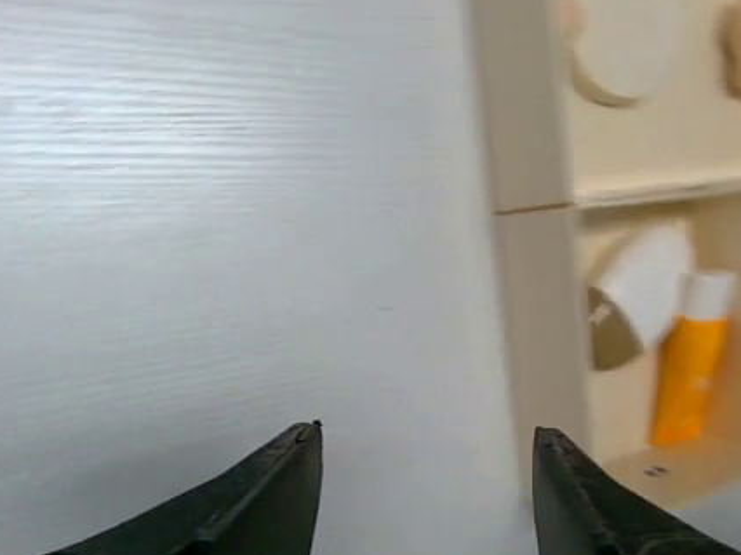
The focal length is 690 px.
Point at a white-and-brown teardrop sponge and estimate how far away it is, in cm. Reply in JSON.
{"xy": [637, 287], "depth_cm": 39.1}
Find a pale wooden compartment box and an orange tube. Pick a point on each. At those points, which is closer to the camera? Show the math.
Pale wooden compartment box: pixel (536, 357), depth ≈ 36.3 cm
Orange tube: pixel (687, 383), depth ≈ 42.5 cm
Compare the depths: 36.3 < 42.5
Closer to the camera: pale wooden compartment box
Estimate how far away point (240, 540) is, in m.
0.093
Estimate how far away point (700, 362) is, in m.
0.421
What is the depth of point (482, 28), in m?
0.349
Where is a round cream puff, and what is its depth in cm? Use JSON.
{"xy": [623, 18], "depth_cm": 38.1}
